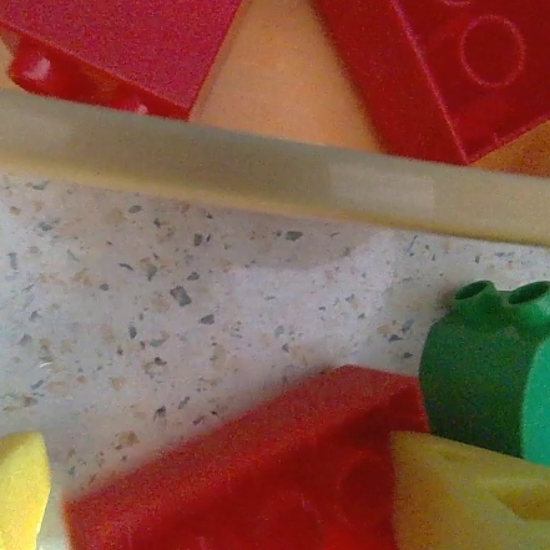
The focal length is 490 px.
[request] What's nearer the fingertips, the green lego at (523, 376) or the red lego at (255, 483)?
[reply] It's the red lego that's closer.
